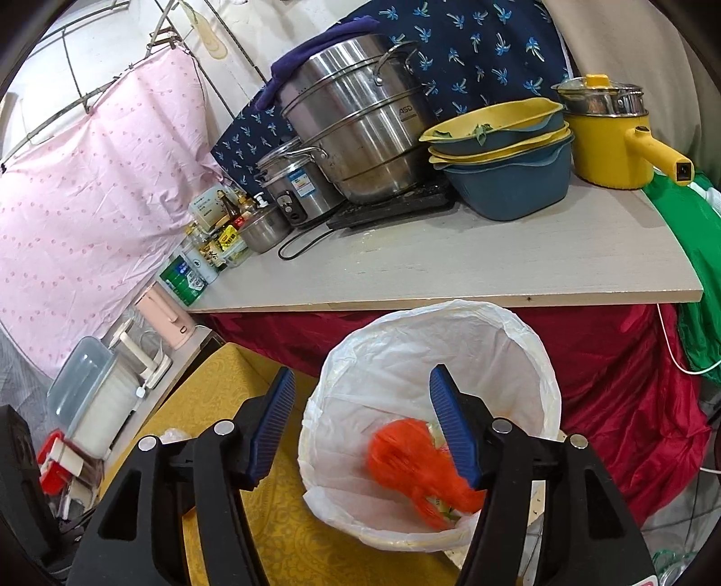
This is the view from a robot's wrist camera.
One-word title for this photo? Kitchen
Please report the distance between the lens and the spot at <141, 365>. Roughly 74.8 cm
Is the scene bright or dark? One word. Bright
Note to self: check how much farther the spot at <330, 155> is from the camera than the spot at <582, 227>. Roughly 20.3 cm
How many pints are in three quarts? There are six pints in three quarts.
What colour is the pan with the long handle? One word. Yellow
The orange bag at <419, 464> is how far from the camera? Roughly 28.4 cm
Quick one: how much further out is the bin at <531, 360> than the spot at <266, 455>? Roughly 13.0 cm
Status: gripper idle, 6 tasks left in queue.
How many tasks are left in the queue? 6 tasks
